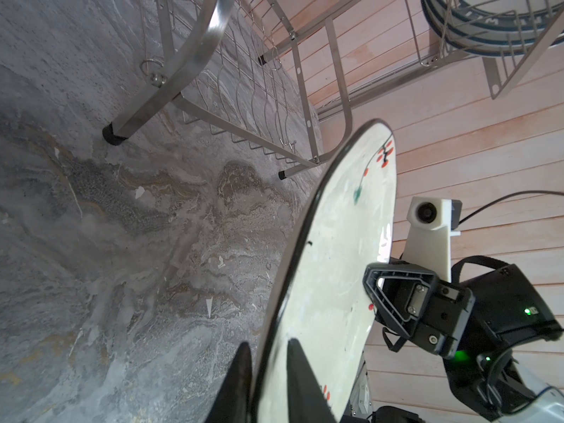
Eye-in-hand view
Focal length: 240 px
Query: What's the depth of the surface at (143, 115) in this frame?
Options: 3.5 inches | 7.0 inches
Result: 7.0 inches
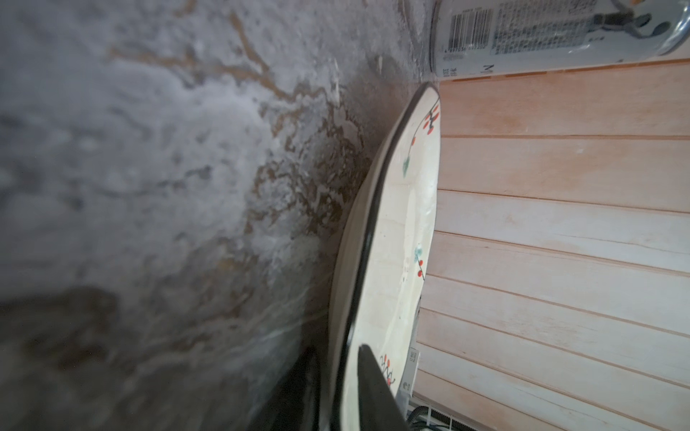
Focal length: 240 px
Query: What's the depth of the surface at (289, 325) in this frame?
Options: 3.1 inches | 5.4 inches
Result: 3.1 inches
